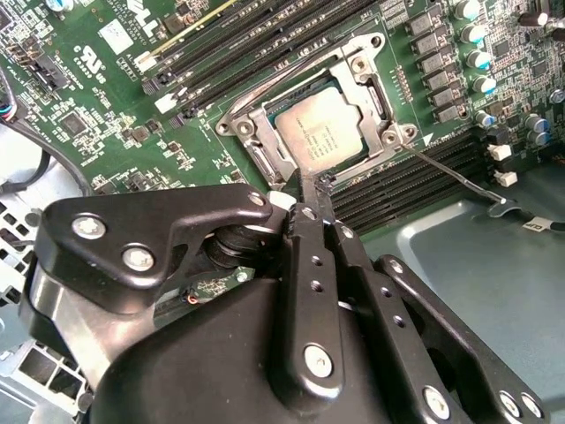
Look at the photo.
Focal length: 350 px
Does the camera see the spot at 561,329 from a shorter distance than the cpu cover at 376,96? yes
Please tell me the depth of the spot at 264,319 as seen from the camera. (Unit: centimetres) 7.7 cm
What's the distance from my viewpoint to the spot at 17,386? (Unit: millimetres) 196 mm
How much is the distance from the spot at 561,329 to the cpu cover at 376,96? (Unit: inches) 5.6 in
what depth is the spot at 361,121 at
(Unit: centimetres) 19.5 cm
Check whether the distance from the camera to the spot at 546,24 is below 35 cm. yes
